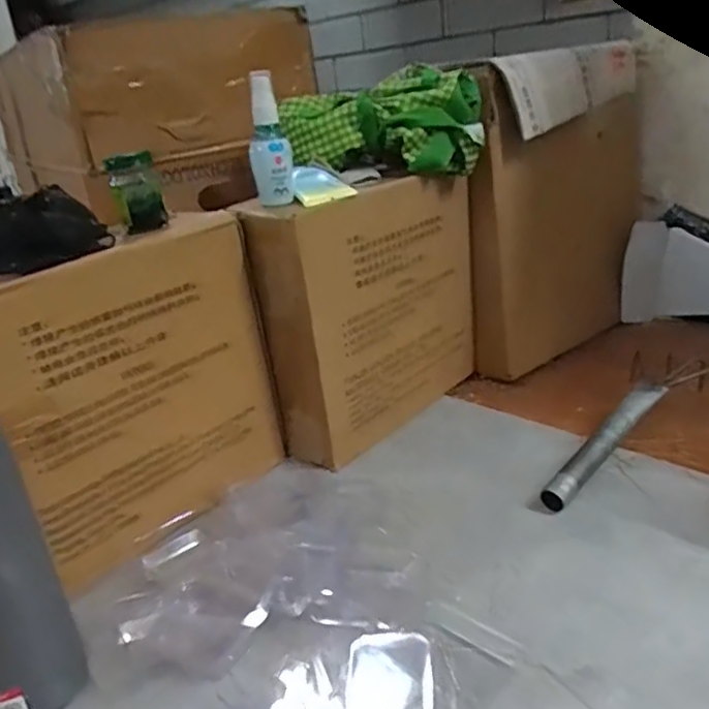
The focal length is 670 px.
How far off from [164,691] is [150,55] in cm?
70.9

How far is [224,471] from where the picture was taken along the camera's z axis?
2.200 feet

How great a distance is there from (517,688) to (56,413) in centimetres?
39.8

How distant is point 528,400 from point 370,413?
8.67 inches

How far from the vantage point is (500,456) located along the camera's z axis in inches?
27.08

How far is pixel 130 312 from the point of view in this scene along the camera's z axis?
0.57 meters

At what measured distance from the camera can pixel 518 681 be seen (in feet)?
1.43

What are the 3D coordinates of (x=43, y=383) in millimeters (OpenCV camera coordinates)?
(-244, 23, 524)

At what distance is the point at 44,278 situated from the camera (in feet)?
1.69

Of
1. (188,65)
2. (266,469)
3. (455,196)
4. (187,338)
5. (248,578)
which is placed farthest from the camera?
(188,65)

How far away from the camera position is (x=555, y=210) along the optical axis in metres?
0.84

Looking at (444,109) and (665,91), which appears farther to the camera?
(665,91)

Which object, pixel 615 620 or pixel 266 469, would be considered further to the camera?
pixel 266 469

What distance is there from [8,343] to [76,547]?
0.20 meters

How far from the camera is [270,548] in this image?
0.57 metres

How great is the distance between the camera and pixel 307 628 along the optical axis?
501mm

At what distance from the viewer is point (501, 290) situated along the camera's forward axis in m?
0.82

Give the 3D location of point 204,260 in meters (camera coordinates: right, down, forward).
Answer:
(-0.139, -0.087, 0.619)

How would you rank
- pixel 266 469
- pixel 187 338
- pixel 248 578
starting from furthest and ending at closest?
pixel 266 469 > pixel 187 338 > pixel 248 578

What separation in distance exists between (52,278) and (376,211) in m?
0.32

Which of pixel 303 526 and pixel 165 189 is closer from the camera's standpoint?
pixel 303 526

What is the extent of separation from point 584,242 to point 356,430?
0.42 m

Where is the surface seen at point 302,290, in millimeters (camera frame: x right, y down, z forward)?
(-50, -61, 637)
